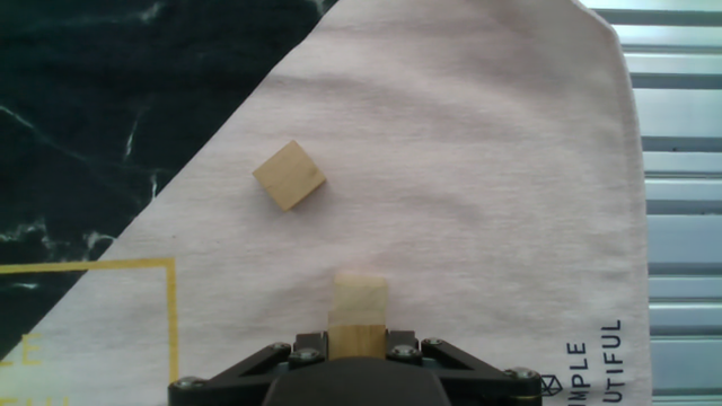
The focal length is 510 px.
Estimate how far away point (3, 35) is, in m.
0.304
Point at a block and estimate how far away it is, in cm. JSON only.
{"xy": [289, 176], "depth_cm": 28.4}
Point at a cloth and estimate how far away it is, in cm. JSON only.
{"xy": [452, 103], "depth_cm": 31.4}
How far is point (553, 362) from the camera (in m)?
0.317
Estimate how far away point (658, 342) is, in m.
0.325
